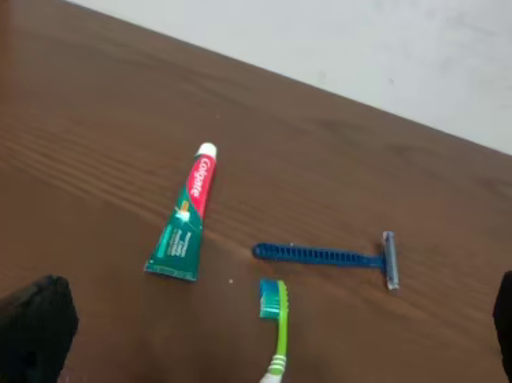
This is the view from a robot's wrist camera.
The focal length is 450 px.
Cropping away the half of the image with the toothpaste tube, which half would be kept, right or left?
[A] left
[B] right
B
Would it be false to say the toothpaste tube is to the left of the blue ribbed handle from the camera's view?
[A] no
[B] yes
A
